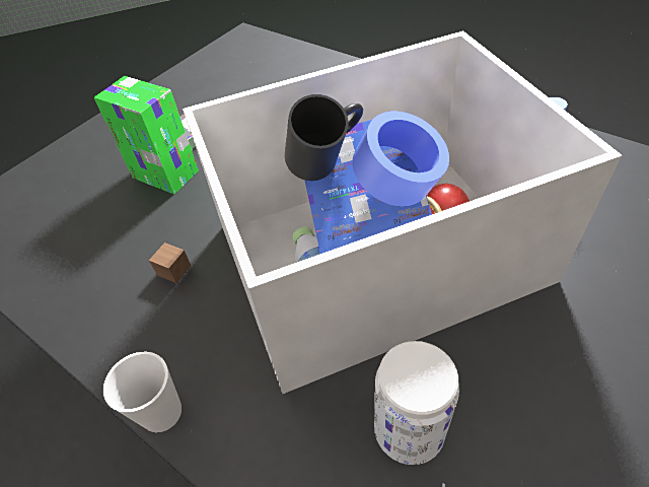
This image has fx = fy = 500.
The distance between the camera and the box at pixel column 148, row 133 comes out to 29.5 inches.
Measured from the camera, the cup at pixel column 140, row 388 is 22.9 inches away.
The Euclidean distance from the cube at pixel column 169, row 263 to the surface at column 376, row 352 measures 12.3 inches.
